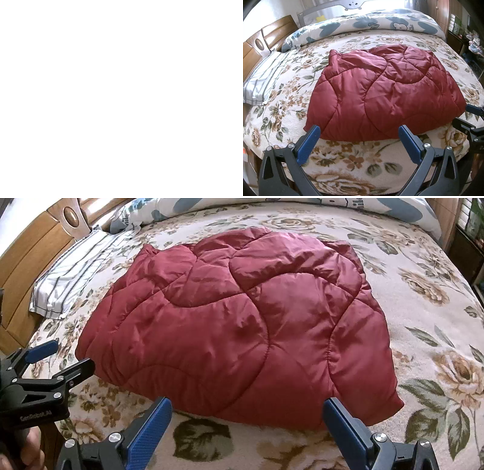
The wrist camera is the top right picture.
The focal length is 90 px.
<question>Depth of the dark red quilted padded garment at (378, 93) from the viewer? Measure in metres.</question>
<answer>Its depth is about 0.18 metres.</answer>
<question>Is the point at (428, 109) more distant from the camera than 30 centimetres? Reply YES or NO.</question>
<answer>NO</answer>
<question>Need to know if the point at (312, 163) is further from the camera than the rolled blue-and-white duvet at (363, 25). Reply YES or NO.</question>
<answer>NO</answer>
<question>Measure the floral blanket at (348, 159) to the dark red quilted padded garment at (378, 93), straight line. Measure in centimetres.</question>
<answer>Around 17 centimetres, point to point.</answer>
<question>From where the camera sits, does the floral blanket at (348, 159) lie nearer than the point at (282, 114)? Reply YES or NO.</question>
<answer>YES</answer>
